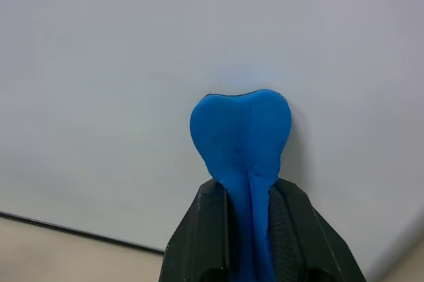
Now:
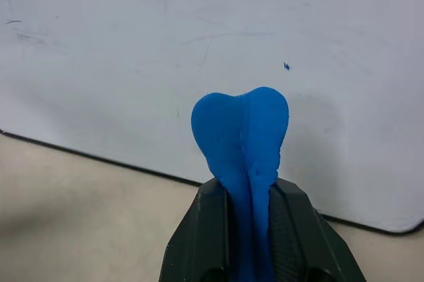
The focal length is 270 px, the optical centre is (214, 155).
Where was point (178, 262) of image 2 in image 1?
on the gripper
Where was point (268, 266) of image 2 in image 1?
on the gripper
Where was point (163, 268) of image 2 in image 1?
on the gripper
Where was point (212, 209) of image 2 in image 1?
on the gripper
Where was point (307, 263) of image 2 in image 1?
on the gripper
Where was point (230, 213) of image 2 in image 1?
on the gripper
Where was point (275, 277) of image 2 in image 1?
on the gripper
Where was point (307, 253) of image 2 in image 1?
on the gripper
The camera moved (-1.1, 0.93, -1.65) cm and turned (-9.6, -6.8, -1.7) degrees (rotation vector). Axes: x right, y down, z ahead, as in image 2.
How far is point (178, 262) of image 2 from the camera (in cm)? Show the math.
Same point in image 1: it moves with the camera, so can't triangulate
Estimated depth ≈ 6.2 cm
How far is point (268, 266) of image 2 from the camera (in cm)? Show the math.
Same point in image 1: it moves with the camera, so can't triangulate
Estimated depth ≈ 8.1 cm
